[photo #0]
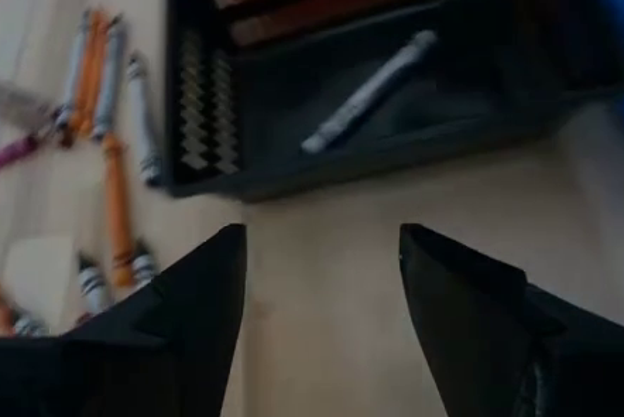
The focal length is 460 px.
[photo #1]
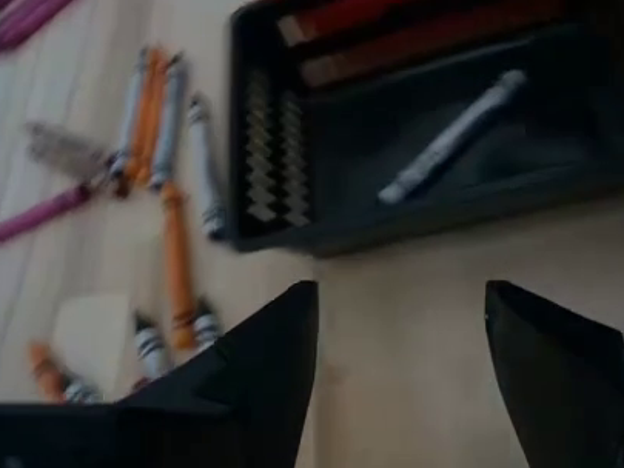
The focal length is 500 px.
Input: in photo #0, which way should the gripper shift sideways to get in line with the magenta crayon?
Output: left
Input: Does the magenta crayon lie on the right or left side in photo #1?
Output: left
